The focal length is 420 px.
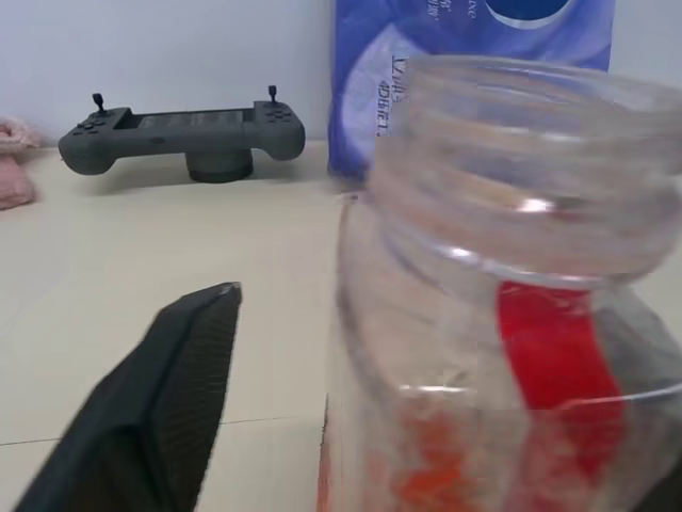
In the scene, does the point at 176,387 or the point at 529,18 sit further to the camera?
the point at 529,18

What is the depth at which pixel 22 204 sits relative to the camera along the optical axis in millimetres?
368

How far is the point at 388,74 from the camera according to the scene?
0.343 m

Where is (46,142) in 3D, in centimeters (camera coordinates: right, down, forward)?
(-32.2, -12.7, 44.9)

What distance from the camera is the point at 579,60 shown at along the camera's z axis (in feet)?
1.143

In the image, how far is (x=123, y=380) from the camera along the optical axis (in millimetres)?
64

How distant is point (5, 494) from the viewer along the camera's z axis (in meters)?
0.161

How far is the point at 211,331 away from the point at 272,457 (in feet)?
0.373

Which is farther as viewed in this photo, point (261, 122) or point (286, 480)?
point (261, 122)

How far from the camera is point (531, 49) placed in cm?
34.6

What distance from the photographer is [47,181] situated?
40.3 cm

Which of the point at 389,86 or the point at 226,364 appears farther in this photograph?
the point at 389,86

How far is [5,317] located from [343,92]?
0.282 metres

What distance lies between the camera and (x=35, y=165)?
429mm

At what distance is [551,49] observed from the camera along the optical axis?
0.348m

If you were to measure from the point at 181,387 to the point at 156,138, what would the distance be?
1.151 feet

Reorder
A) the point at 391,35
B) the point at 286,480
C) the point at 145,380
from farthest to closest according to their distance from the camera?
the point at 391,35
the point at 286,480
the point at 145,380

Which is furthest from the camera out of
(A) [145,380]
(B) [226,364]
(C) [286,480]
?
(C) [286,480]

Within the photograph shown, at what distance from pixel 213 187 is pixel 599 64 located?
356 mm

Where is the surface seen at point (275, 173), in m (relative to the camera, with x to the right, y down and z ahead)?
(-0.069, -0.087, 0.428)

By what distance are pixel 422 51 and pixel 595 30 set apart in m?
0.150

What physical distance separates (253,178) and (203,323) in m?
0.358

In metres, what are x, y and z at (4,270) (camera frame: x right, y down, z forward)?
(-0.232, 0.008, 0.284)
